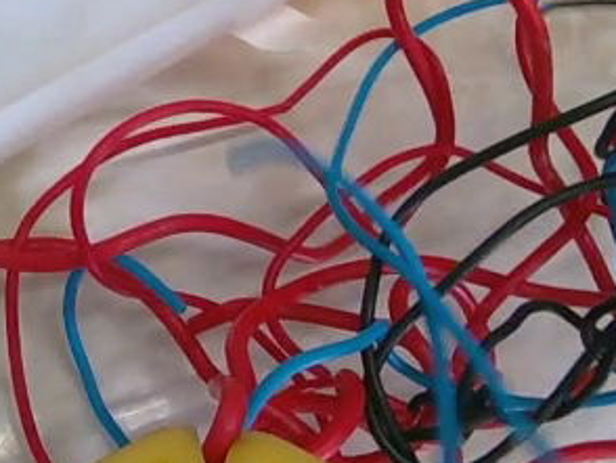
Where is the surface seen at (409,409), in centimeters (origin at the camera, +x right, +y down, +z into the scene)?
(1.6, 2.8, 13.8)

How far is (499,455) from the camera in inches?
5.77

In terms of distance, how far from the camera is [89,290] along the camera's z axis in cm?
13.4

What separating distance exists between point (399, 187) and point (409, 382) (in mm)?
41

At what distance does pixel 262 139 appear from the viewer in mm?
158

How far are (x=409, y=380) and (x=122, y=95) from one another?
0.070 m

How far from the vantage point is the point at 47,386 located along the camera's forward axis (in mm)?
126

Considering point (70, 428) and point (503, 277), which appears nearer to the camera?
point (70, 428)

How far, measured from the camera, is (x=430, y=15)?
7.42 inches

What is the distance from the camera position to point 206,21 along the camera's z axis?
0.122 meters

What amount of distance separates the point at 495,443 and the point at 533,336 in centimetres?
2.9

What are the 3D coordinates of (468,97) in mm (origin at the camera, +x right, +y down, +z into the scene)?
(35, -30, 187)

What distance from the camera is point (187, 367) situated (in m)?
0.138

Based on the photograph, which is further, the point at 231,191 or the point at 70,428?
the point at 231,191

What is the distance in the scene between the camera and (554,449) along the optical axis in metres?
0.161

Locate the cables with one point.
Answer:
(474, 277)

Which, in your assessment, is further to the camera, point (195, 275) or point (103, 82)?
point (195, 275)

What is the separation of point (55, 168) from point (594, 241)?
0.109 m
